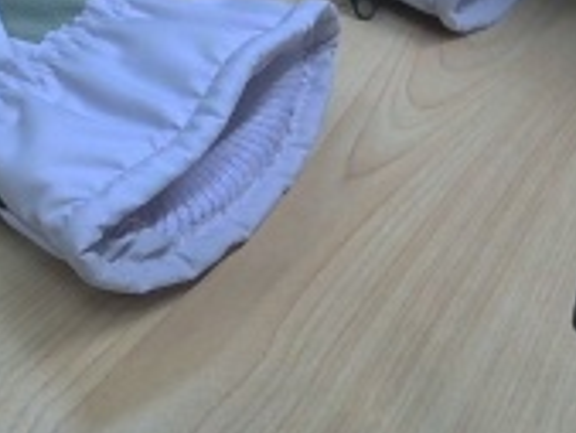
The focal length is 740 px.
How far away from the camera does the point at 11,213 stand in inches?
5.98

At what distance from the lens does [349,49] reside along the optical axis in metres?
0.270

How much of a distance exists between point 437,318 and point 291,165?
0.053m

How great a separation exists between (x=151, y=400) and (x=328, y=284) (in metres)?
0.053

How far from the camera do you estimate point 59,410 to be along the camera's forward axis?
14.2cm

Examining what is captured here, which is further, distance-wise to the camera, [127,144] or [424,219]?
[424,219]

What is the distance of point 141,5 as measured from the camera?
190mm

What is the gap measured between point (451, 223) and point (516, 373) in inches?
1.84

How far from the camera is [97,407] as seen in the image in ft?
0.474

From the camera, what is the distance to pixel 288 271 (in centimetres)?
18.2

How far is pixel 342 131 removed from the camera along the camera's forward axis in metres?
0.230

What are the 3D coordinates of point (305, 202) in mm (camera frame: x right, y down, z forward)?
(4, -4, 202)

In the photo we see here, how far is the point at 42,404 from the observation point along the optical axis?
0.143 meters

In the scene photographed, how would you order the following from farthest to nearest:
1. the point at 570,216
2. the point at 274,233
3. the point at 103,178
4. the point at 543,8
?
the point at 543,8
the point at 570,216
the point at 274,233
the point at 103,178

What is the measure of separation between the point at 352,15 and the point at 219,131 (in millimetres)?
147

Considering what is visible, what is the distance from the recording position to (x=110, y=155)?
15.2 cm

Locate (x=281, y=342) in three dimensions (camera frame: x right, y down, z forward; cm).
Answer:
(-0.2, 2.7, 16.5)

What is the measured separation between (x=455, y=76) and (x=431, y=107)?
0.079 ft

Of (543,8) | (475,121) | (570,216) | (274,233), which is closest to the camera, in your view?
(274,233)

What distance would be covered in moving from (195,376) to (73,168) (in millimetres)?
50

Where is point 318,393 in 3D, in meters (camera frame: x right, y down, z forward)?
(0.005, 0.036, 0.157)

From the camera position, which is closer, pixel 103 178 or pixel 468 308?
pixel 103 178
